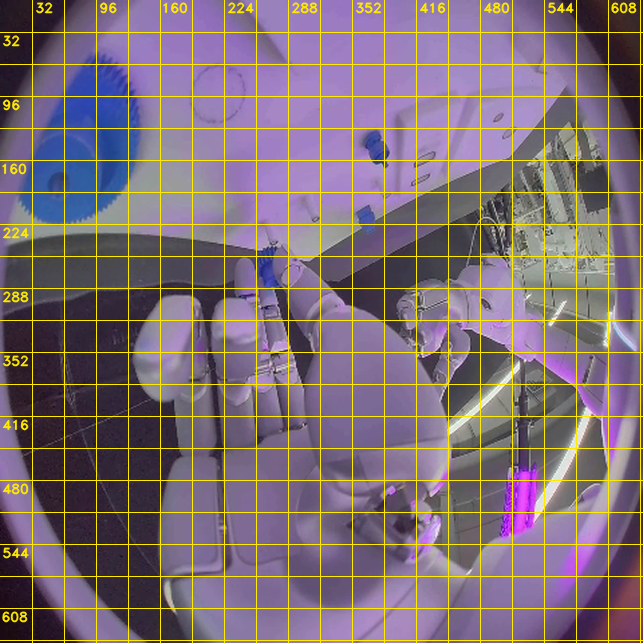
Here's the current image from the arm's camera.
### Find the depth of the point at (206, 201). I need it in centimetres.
9.7 centimetres

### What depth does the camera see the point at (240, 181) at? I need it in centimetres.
9.7 centimetres

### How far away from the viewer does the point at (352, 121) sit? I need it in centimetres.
8.4 centimetres

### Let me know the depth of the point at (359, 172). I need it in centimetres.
13.8 centimetres

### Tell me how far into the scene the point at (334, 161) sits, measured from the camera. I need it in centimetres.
11.5 centimetres

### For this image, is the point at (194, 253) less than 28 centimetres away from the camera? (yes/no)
Yes

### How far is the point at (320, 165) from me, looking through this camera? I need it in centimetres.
11.5 centimetres

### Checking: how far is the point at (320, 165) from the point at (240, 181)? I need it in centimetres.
5.9 centimetres

